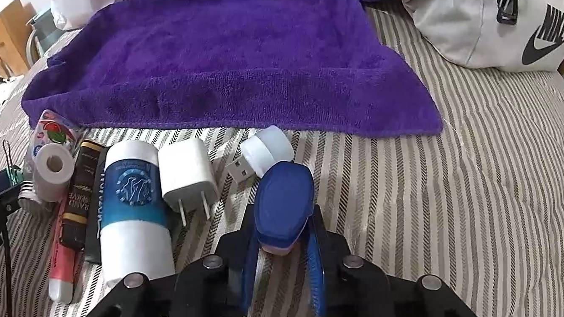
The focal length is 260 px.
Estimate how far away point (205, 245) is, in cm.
12.0
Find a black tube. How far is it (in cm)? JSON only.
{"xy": [81, 193], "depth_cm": 12.5}
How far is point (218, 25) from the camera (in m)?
0.244
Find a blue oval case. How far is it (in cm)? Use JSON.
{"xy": [283, 201], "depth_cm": 9.6}
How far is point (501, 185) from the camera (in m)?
0.126
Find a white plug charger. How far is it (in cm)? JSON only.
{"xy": [189, 178], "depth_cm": 11.7}
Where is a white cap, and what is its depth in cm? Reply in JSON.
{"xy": [269, 149], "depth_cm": 12.8}
